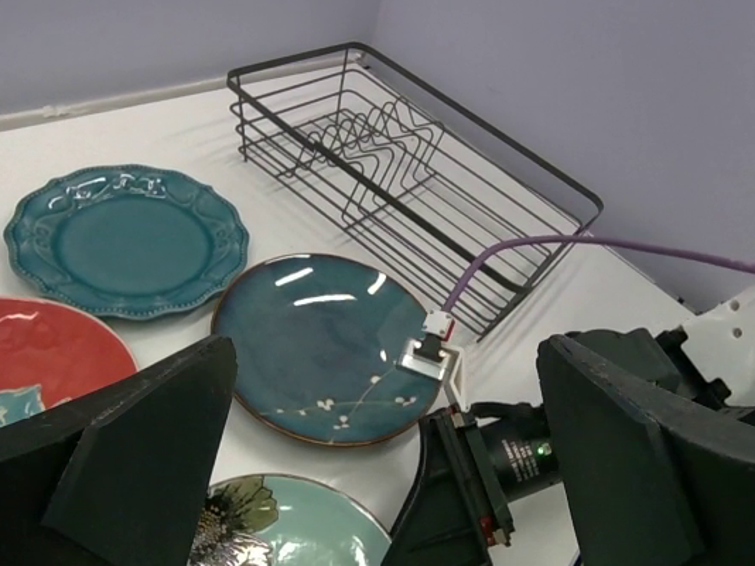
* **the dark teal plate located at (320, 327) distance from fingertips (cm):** 39.0
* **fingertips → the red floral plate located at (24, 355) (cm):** 38.6
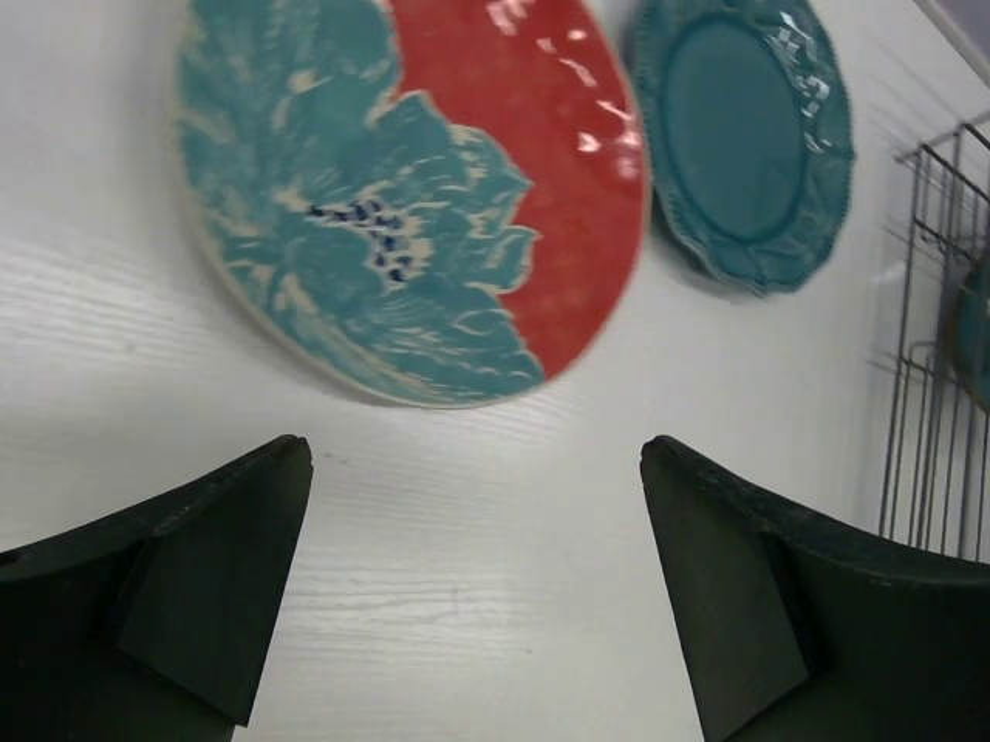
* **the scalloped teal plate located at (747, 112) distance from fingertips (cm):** 33.0
